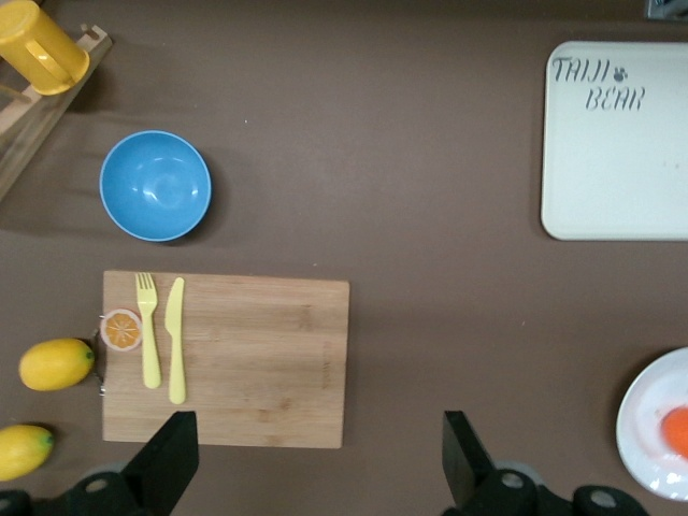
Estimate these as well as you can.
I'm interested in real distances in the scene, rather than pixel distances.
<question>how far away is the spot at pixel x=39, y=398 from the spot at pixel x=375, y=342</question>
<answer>18.7 in</answer>
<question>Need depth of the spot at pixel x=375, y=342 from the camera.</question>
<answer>23.1 in</answer>
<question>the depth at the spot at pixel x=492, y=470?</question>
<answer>4.4 in</answer>
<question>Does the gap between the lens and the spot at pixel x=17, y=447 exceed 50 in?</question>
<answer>Nope</answer>
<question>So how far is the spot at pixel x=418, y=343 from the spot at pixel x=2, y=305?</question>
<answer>22.6 in</answer>
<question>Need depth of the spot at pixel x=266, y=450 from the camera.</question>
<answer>23.3 in</answer>
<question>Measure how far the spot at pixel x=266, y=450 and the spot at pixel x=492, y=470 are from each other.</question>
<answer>21.6 in</answer>
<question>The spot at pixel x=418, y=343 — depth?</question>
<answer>23.2 in</answer>
